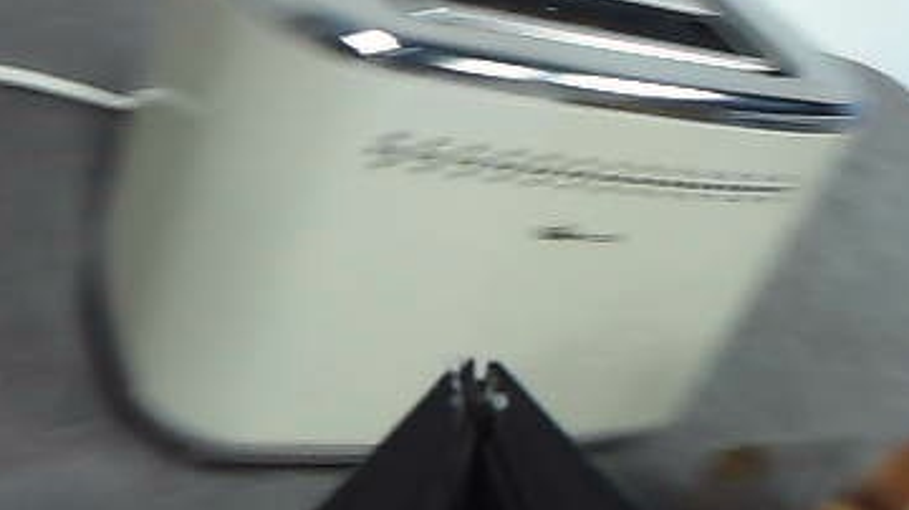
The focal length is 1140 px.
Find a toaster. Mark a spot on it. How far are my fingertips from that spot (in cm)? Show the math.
Where the fingertips would meet: at (485, 446), depth ≈ 12.3 cm
Toaster: at (443, 130), depth ≈ 33.3 cm
Ahead = object depth - fingertip depth = 33.3 - 12.3 = 21.0 cm
Right of the fingertips ≈ -1.1 cm
Down from the fingertips ≈ -4.2 cm
Total distance = √(ahead² + right² + down²) = √(21.0² + (-1.1)² + (-4.2)²) = 21.4 cm
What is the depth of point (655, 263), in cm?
40.1
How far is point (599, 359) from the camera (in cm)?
42.3
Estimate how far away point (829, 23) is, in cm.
109.4
